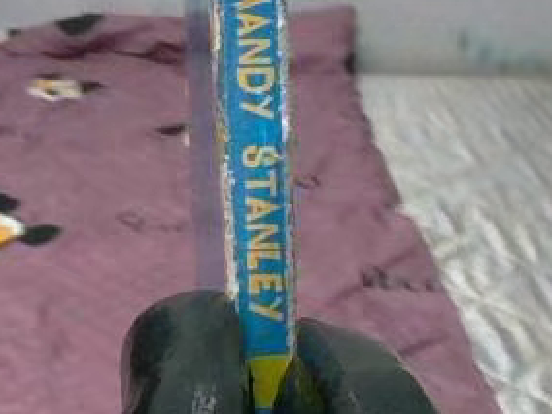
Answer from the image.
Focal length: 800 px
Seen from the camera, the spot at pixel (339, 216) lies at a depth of 887 millimetres.
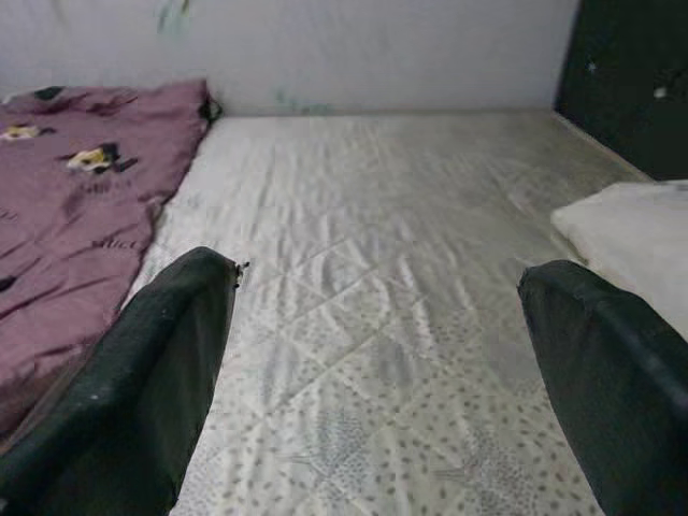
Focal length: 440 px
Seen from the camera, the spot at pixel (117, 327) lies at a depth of 65 millimetres.
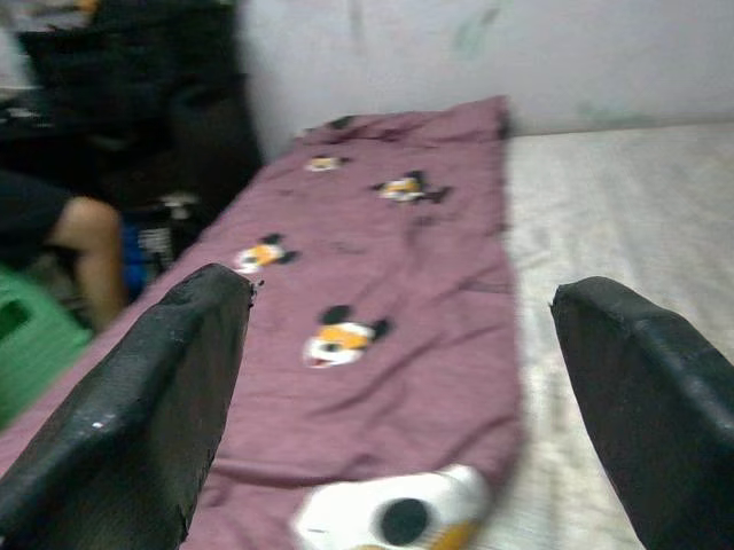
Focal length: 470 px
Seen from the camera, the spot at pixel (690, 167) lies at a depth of 960 millimetres.
